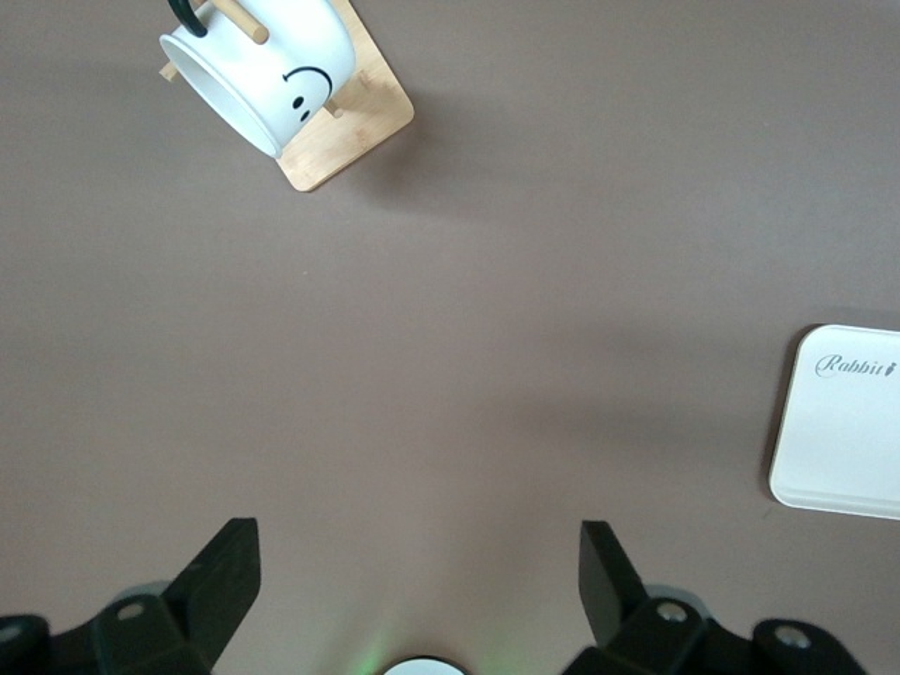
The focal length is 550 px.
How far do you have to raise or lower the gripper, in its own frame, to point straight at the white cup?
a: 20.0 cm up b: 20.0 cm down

a

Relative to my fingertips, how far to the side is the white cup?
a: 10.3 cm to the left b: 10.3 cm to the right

a

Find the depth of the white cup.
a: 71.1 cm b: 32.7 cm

b

